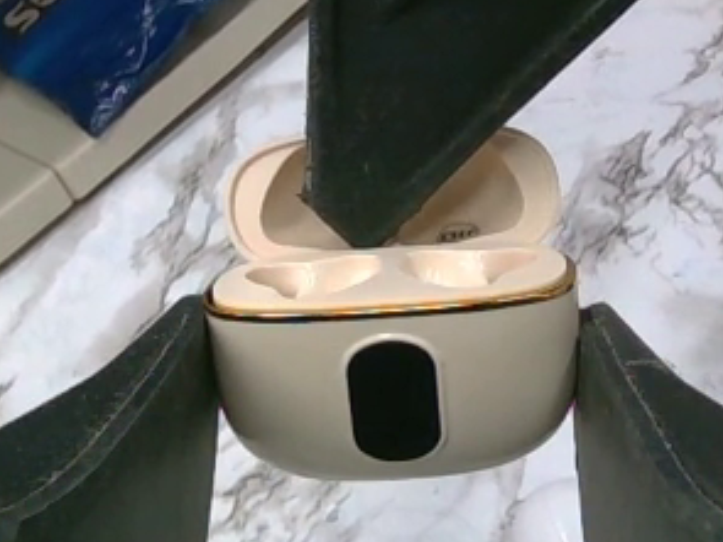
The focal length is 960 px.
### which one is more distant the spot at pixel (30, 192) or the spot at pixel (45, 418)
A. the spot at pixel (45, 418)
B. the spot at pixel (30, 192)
B

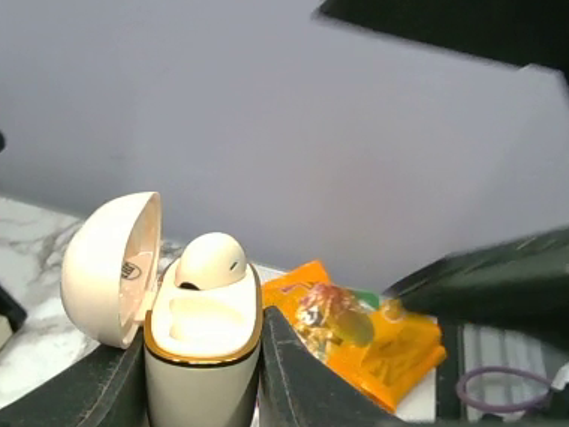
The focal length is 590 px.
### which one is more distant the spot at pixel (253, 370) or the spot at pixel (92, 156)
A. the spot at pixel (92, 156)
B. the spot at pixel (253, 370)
A

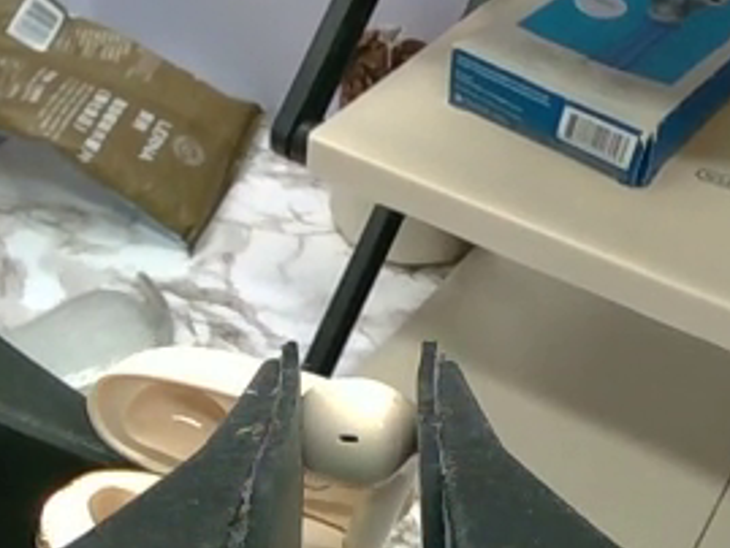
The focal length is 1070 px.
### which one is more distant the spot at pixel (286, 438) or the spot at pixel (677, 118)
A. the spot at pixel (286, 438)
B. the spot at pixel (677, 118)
B

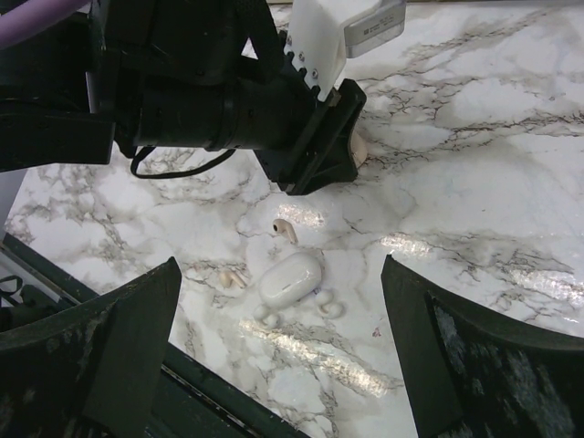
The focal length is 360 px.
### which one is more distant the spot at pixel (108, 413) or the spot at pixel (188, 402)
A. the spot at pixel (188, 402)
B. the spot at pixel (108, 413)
A

